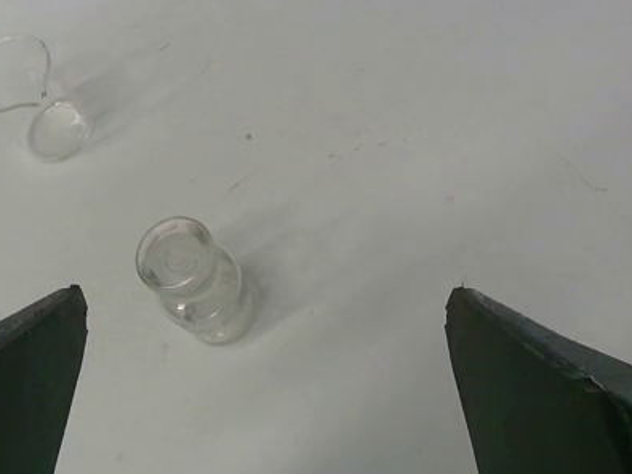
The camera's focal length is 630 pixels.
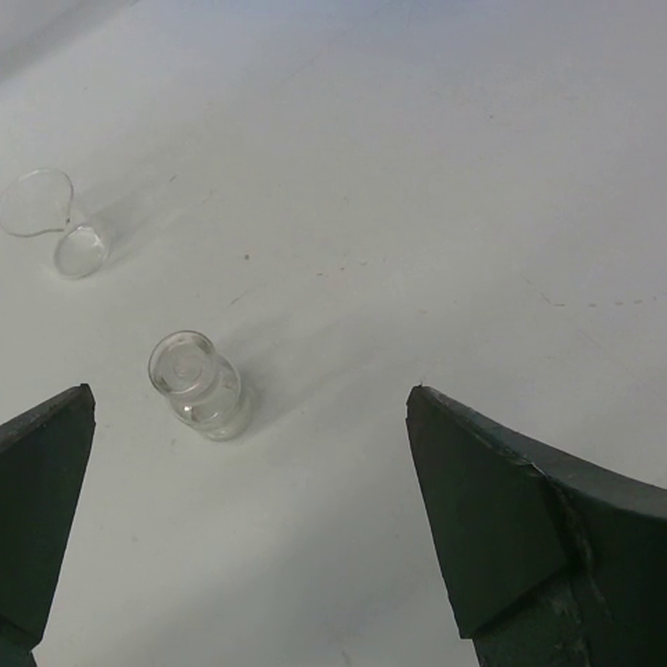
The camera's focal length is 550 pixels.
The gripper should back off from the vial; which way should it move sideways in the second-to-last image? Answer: Right
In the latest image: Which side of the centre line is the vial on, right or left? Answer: Left
